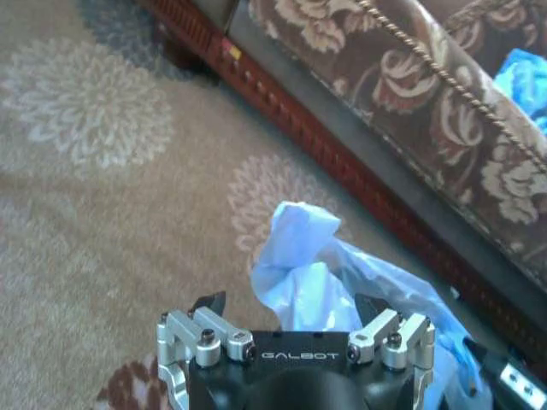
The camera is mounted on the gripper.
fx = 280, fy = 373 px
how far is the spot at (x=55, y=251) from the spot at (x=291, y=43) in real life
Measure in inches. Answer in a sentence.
I get 22.2 inches.

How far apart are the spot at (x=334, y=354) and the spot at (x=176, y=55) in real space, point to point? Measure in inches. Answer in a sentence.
My estimate is 35.4 inches.

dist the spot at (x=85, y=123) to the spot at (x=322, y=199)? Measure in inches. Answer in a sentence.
They're about 26.4 inches apart.

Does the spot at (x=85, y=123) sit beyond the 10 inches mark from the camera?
Yes

